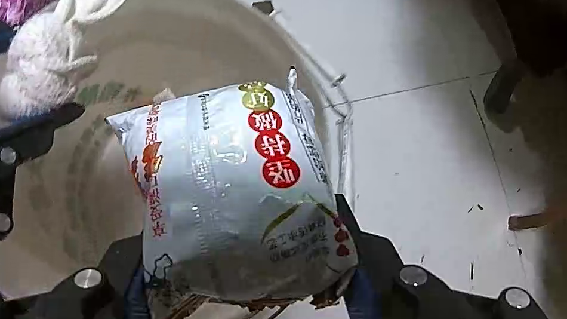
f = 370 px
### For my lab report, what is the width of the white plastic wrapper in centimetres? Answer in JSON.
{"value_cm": 4.6}

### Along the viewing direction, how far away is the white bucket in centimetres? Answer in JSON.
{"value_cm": 29.2}

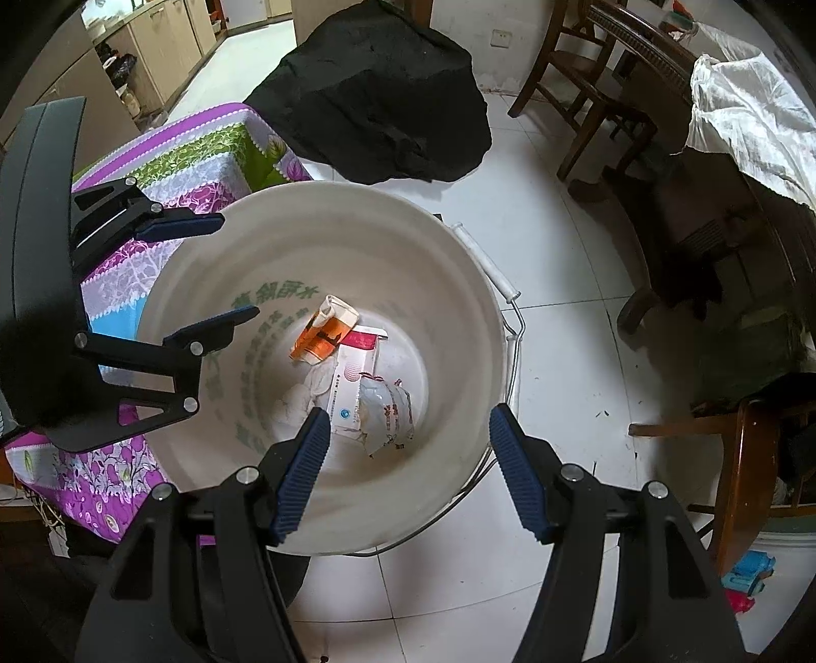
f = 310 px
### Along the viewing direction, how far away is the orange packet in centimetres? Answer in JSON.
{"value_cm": 36.1}

